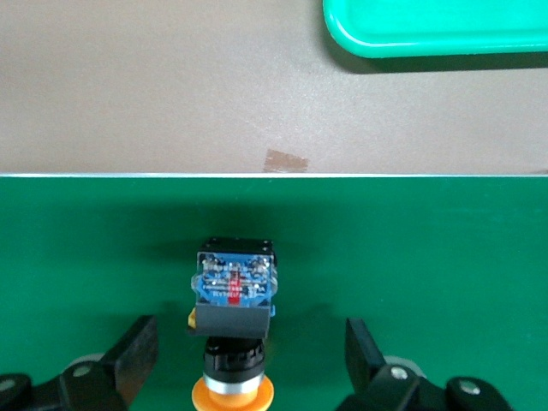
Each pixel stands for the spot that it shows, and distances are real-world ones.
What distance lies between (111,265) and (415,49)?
0.211m

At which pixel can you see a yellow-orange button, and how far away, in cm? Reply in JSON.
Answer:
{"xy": [231, 343], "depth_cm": 14.4}

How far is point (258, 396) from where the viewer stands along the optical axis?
0.151 metres

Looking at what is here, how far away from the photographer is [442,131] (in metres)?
0.228

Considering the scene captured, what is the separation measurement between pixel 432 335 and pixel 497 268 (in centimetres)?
4.7

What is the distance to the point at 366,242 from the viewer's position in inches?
6.54

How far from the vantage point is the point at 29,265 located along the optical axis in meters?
0.170

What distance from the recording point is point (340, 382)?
0.175m

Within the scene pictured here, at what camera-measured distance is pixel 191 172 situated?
9.12 inches

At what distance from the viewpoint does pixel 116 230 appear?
16.7 cm

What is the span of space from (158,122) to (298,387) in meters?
0.188

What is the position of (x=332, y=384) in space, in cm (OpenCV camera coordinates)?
(3.0, 9.5, 17.5)

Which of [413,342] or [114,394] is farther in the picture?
[413,342]

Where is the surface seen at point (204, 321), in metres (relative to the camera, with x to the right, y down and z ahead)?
(-0.030, 0.048, 0.139)

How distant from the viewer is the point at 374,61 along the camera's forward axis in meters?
0.221

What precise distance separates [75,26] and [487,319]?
1.008 ft

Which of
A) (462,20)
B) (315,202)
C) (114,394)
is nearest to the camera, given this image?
(114,394)
